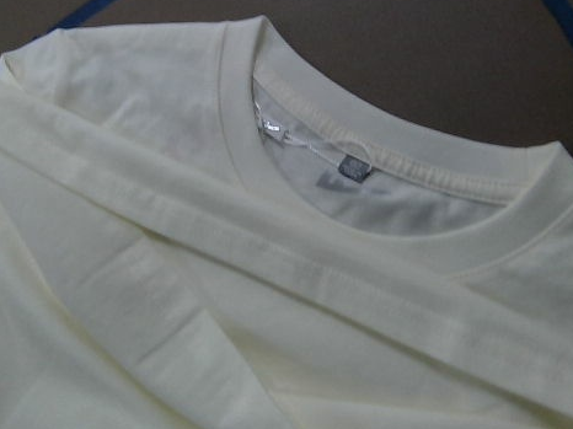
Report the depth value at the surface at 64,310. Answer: 32.5 centimetres.
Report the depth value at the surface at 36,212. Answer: 33.0 centimetres.
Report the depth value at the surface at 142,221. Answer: 32.2 centimetres.
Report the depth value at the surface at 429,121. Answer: 29.3 centimetres.
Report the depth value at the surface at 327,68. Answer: 30.7 centimetres.
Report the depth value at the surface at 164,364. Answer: 30.6 centimetres.
